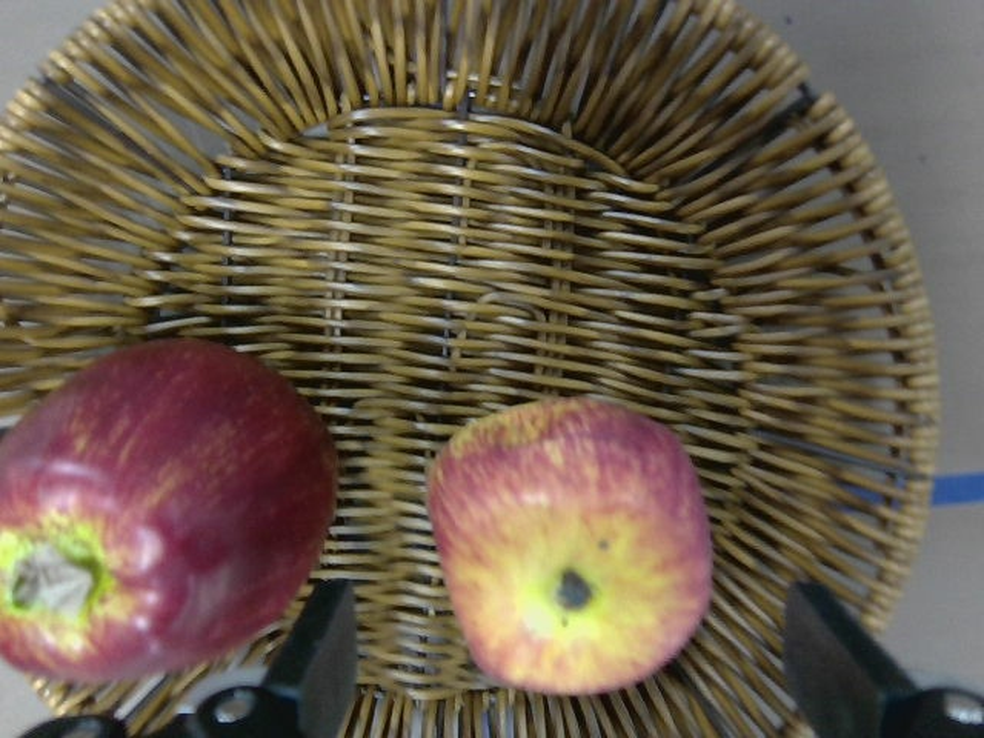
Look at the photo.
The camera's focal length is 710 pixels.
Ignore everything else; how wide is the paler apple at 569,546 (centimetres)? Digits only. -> 5.8
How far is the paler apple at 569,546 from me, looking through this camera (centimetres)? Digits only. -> 14.4
